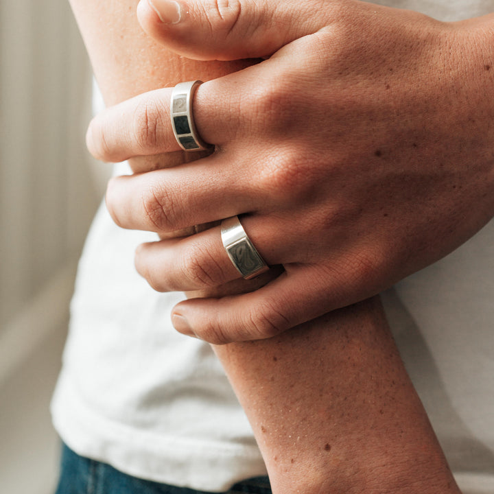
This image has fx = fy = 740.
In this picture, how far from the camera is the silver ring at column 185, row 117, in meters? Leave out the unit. 0.226
